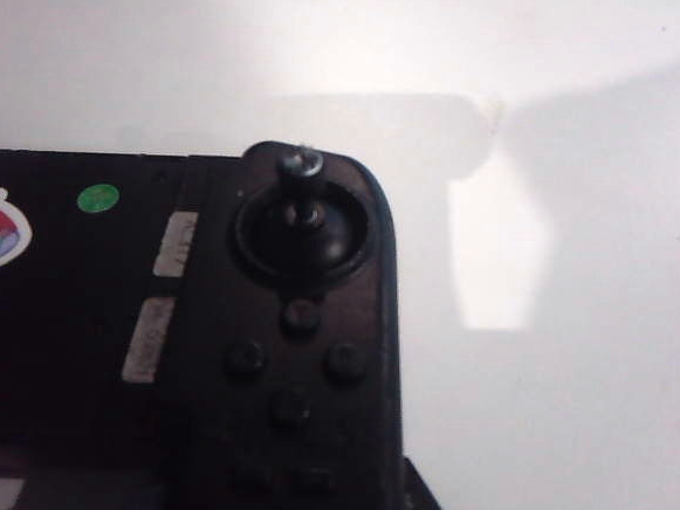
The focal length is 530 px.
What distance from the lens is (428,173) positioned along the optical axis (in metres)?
0.171

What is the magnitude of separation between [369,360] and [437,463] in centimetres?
5.0

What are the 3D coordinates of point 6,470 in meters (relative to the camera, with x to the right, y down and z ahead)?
(-0.068, 0.044, 0.107)

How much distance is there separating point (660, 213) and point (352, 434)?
0.431ft

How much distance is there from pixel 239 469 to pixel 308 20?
0.584 feet

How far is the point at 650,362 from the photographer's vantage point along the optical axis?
0.462ft

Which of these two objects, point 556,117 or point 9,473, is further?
point 556,117

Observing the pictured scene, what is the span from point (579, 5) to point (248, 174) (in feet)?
0.561

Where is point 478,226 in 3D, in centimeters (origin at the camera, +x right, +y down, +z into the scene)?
(4.2, -0.9, 16.1)

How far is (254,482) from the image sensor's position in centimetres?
8.2

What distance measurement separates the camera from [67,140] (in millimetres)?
176

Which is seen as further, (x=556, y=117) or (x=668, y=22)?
(x=668, y=22)

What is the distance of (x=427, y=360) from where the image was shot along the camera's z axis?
14.0 cm

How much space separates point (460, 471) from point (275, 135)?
11.7cm

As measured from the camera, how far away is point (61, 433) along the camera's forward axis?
99mm

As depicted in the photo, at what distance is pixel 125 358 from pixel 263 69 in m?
0.126

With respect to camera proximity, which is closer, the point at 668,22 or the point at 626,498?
the point at 626,498

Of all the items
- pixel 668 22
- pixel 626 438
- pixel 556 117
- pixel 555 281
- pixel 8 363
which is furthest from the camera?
pixel 668 22

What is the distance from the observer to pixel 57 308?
114 mm

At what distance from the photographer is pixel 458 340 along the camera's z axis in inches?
5.62

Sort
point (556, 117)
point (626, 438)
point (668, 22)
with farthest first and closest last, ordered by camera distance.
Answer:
point (668, 22) → point (556, 117) → point (626, 438)

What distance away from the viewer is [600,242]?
0.522 feet

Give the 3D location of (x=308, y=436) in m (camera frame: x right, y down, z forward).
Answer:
(-0.005, 0.029, 0.086)
